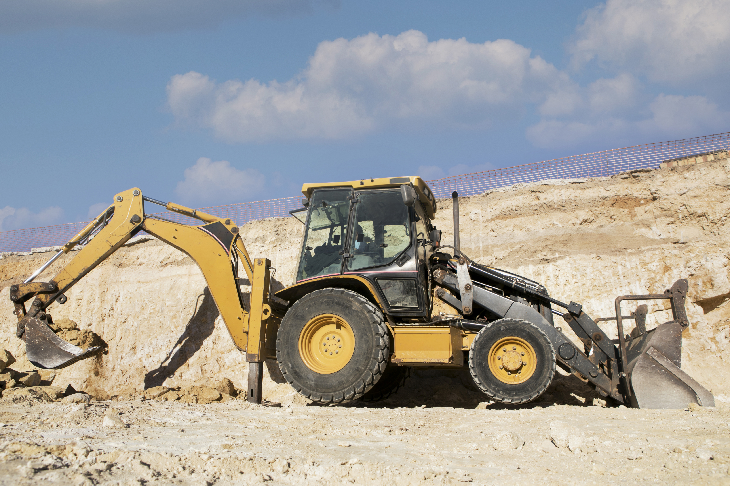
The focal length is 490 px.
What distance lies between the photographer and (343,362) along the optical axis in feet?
18.4

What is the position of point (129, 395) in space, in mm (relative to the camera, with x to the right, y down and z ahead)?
(-3523, 2281, 7391)

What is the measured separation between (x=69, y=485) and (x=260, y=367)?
399 centimetres

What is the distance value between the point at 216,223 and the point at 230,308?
130 cm

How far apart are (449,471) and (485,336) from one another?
263 centimetres

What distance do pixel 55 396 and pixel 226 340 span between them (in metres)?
3.25

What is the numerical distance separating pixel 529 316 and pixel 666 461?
2.74 metres

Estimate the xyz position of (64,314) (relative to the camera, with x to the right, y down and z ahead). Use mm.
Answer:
(-6016, 1433, 9898)

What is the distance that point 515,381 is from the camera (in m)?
5.25

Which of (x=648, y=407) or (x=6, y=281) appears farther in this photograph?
(x=6, y=281)

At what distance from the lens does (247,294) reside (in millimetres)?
8945

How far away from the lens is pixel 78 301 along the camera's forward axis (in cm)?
995

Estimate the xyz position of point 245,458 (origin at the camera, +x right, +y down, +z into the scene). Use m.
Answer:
(-0.72, 1.30, 2.96)

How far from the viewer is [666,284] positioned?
7793 millimetres

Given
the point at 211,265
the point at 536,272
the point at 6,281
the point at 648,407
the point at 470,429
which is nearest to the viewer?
the point at 470,429

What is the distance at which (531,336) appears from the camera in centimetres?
526

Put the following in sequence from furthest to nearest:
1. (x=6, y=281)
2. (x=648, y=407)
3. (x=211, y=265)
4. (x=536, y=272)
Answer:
(x=6, y=281), (x=536, y=272), (x=211, y=265), (x=648, y=407)

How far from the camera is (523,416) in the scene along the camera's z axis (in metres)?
4.58

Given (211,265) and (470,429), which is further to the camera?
(211,265)

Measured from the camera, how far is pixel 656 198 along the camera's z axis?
8305 millimetres

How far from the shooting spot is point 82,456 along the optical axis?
2.73 m

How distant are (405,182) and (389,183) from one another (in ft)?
0.68

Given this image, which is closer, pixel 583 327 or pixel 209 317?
pixel 583 327
